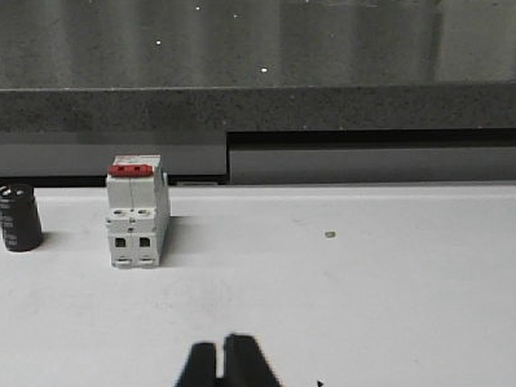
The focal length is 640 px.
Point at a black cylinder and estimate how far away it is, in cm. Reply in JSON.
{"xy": [14, 203], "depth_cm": 48.0}
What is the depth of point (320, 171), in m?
0.587
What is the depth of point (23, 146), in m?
0.581
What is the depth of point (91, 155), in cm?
58.2
